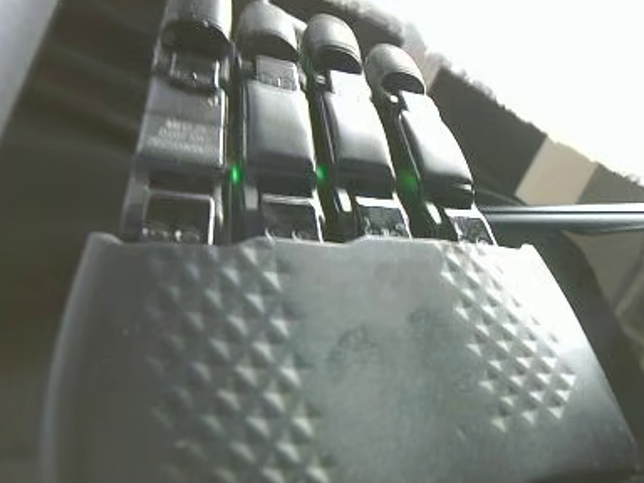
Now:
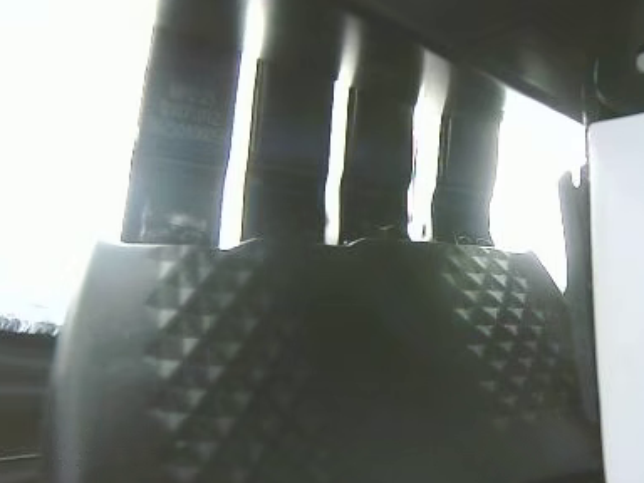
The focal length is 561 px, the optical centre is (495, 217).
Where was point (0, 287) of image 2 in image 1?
[455, 44]
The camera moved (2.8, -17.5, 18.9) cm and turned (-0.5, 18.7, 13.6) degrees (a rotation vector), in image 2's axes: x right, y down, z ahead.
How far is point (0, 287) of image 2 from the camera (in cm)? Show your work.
In image 1: (455, 44)
Lens distortion: too large to triangulate
Estimated depth ≈ 29.8 cm
